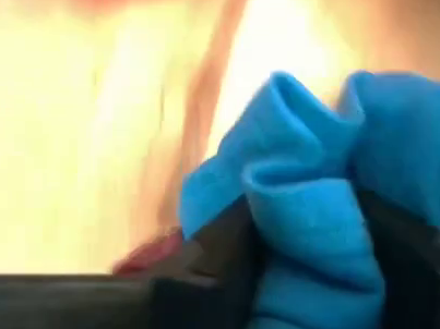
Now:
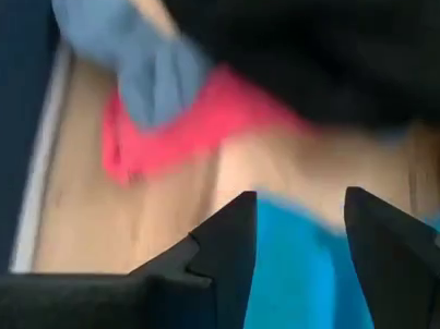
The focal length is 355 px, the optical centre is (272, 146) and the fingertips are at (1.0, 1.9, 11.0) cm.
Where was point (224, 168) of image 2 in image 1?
[254, 3]
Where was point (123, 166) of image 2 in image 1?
out of view
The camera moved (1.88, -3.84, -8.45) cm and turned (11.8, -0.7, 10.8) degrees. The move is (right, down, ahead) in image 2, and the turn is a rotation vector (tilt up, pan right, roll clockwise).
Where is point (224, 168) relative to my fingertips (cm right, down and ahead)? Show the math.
Same point in image 1: (254, 3)
Lens distortion: small
Corrected for the turn = (254, 3) rotated by (-11.8, 0.7, -10.8) degrees = (241, 87)
Disparity in y = 87 - 168 = -81 px
Pixels from centre = 87 - 146 = -59 px
Depth = (focal length * move down - pixels from centre * move ahead) / disparity = (355 * (-3.84) - (-59) * (-8.45)) / (-81) = (-1363.2 - 498.55) / (-81) = -1861.75 / (-81) = 23.0 cm
Right of the camera = (x - centre x) * depth / focal length = (224 - 272) * 23.0 / 355 = -3.1 cm
Down from the camera = (y - centre y) * depth / focal length = (168 - 146) * 23.0 / 355 = 1.4 cm
From the fingertips = (right, down, depth) - fingertips = (-3.1, 1.4, 23.0) - (1.0, 1.9, 11.0) = (-4.1, -0.5, 12.0) cm
Is that point where the fingertips would close? no
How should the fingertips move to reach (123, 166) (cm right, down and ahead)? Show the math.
Same point in image 1: out of view, so can't triangulate
Estimated depth ~ 22.1 cm
Right of the camera = (x - centre x) * depth / focal length = (123 - 272) * 22.1 / 355 = -9.3 cm
Down from the camera = (y - centre y) * depth / focal length = (166 - 146) * 22.1 / 355 = 1.2 cm
From the fingertips = (right, down, depth) - fingertips = (-9.3, 1.2, 22.1) - (1.0, 1.9, 11.0) = (-10.3, -0.7, 11.1) cm
Is that point where the fingertips would close? no
